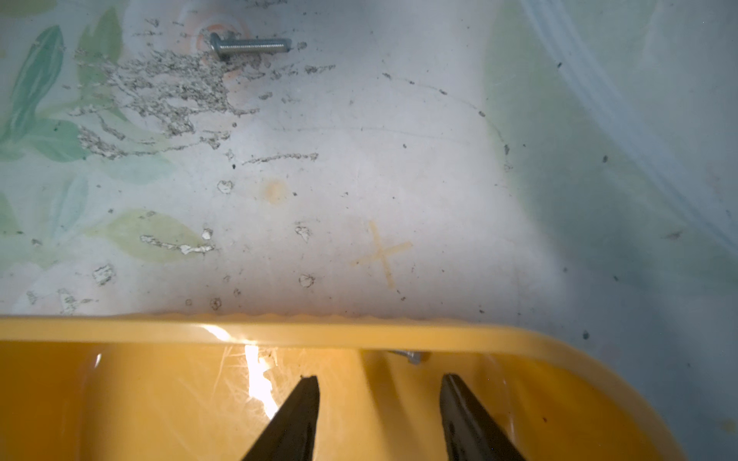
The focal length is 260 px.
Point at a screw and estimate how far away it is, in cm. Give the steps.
Location: (262, 45)
Endpoints: (210, 45), (286, 51)
Apparent size = √((286 − 210)² + (51 − 45)²) = 76 px
Actual size ≈ 4.0 cm
Distance = focal length × actual size / apparent size = 260 × 4.0 / 76 = 13.7 cm
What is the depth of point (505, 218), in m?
0.132
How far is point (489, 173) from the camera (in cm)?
13.4
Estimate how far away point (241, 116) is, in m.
0.142
